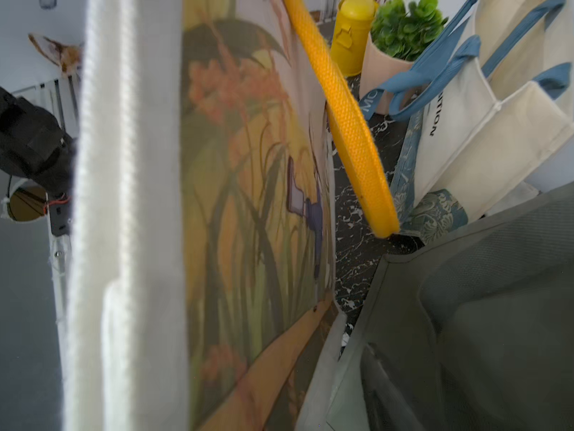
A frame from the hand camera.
Could you estimate how far pixel 389,289 is from the camera in cm?
About 36.7 centimetres
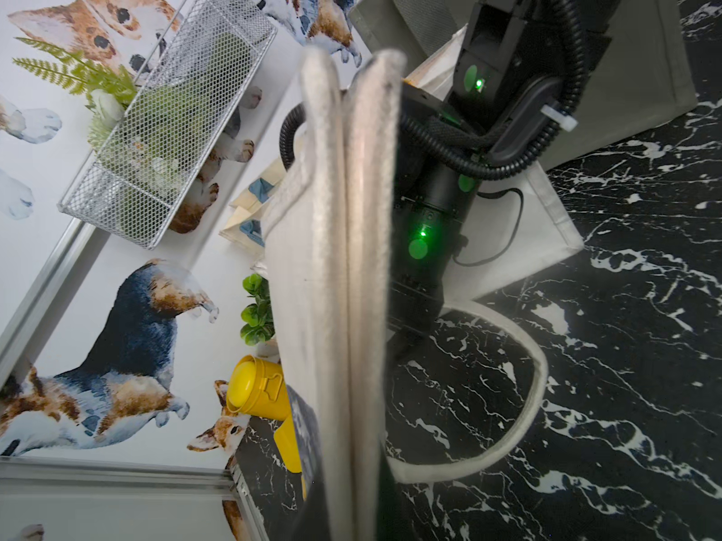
Could you estimate how far pixel 147,452 is from the camera in cm?
About 57.1 centimetres
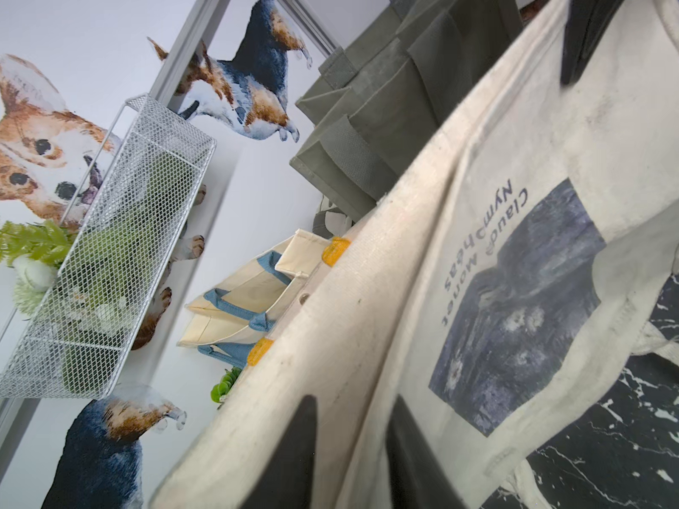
Could you estimate how far pixel 45,257 is from the camera in cm?
About 34.5 centimetres
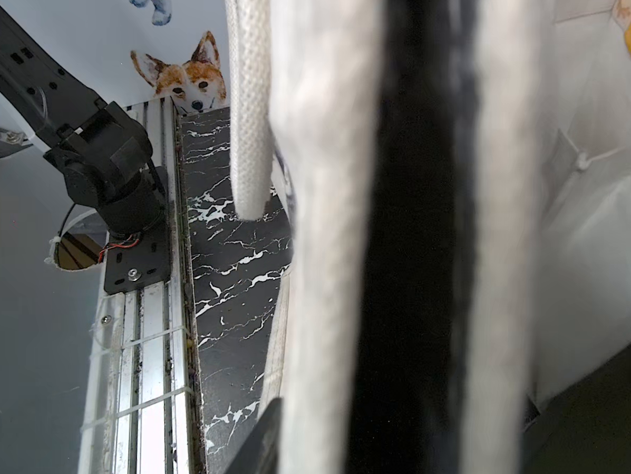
Could you estimate how far pixel 127,157 is from the camera in cm?
About 41.1 centimetres
